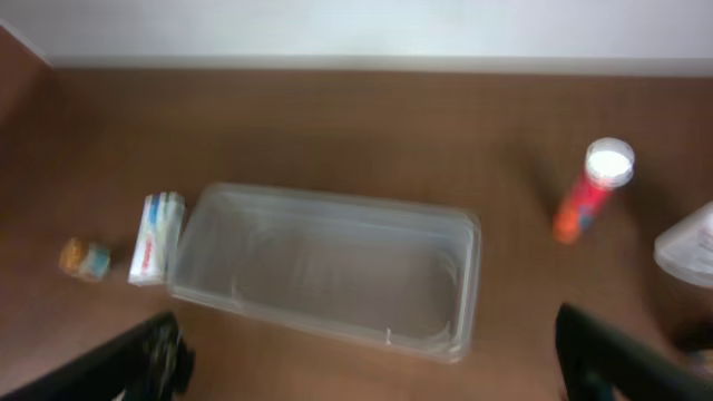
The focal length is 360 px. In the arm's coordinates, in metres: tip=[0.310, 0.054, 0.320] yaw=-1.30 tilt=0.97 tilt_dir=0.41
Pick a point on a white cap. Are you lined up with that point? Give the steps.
White cap: at (609, 154)
Going straight down, the gripper lands at: (419, 389)
Offset right in the picture: about 0.186 m
Offset up in the picture: about 0.173 m
Picture right, in the arm's axes = (cos(yaw), sin(yaw)) = (cos(-1.30), sin(-1.30)) = (0.267, -0.964)
Picture up, in the arm's axes = (-sin(yaw), cos(yaw)) = (0.964, 0.267)
Move = offset right * picture right + offset up * picture up = 0.186 * (0.267, -0.964) + 0.173 * (0.964, 0.267) = (0.216, -0.133) m
New position = tip + move = (0.310, 0.054) + (0.216, -0.133) = (0.526, -0.079) m
Distance to move = sqrt(0.216^2 + (-0.133)^2) = 0.254 m
Lined up (within 0.02 m)? 0.254 >= 0.02, so no
